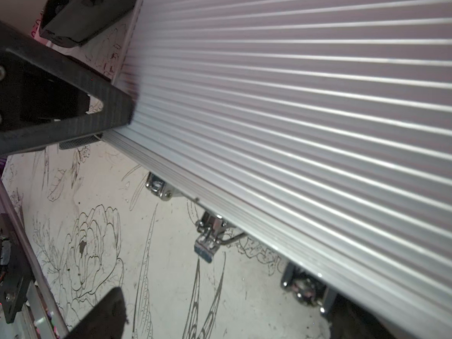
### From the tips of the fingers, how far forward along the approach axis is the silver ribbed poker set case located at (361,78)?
1.5 cm

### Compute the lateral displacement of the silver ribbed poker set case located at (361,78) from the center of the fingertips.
3.9 cm right

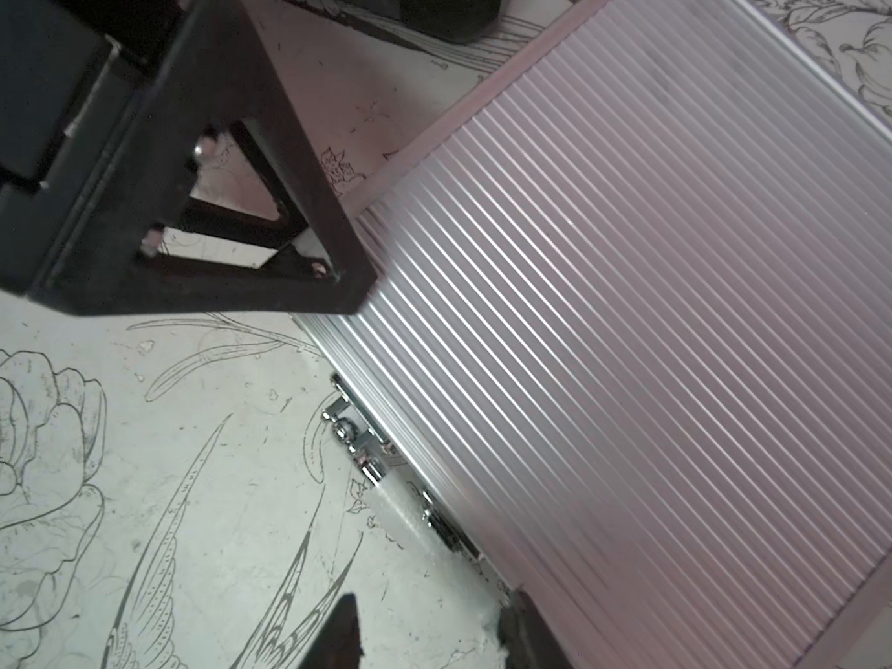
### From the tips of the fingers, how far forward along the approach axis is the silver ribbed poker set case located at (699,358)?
7.1 cm

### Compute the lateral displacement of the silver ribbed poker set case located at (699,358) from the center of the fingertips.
8.9 cm right

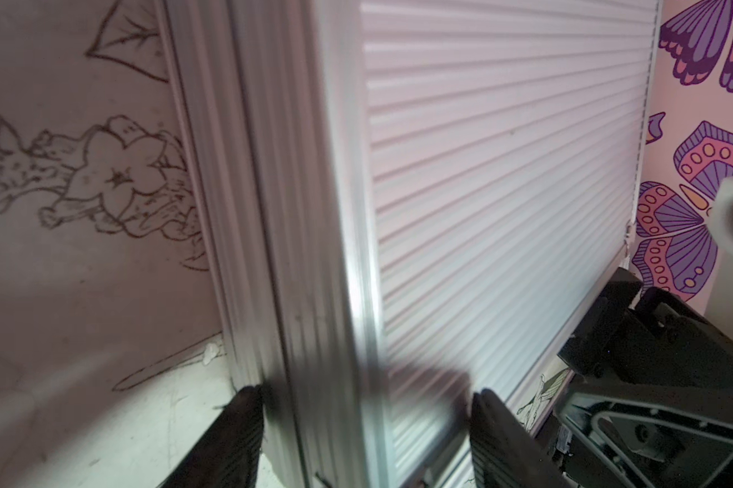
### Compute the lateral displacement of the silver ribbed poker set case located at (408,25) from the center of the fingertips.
0.6 cm right

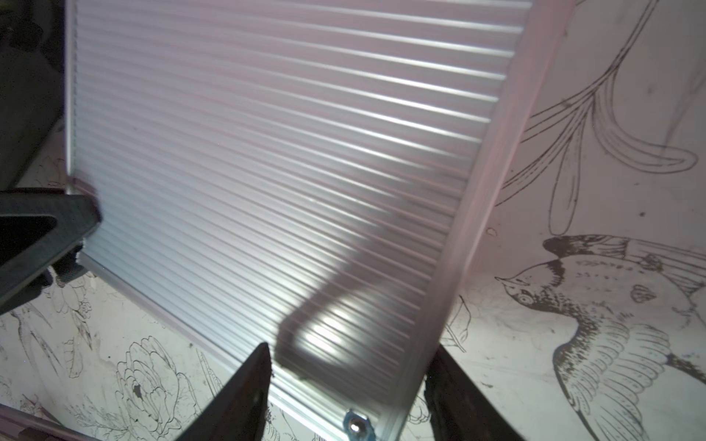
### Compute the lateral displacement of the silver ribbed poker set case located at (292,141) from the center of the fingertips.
2.0 cm left

